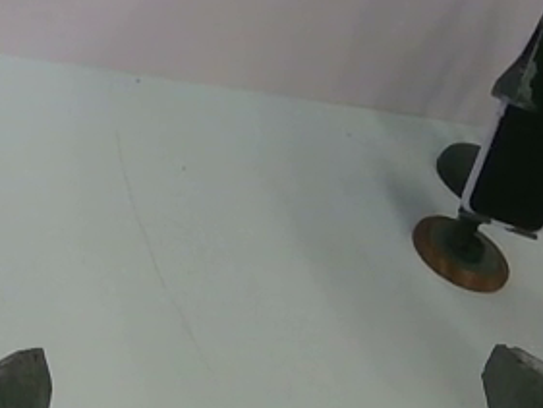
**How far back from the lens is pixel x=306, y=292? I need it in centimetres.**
Around 55.5 centimetres.

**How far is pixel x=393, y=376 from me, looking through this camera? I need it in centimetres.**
Around 52.1 centimetres.

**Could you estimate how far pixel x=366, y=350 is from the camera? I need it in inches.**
Around 20.9 inches.

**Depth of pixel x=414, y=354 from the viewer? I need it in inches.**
Around 21.5 inches.

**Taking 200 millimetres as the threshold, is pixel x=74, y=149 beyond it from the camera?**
Yes.

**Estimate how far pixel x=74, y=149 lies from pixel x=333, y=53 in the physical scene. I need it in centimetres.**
Around 31.9 centimetres.

